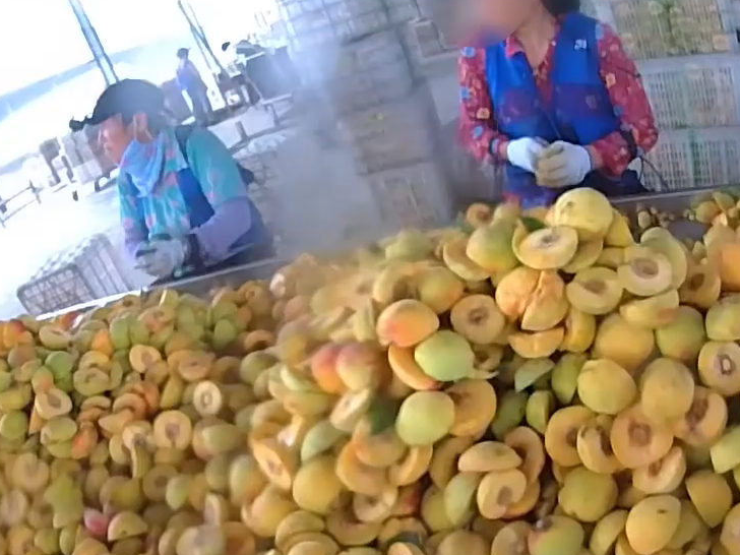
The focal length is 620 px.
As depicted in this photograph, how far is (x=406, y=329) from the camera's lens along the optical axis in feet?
2.172

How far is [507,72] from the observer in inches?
56.00

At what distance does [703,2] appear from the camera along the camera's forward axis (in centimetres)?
192.3

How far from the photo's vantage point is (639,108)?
1336mm

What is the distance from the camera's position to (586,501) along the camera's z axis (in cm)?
57.1
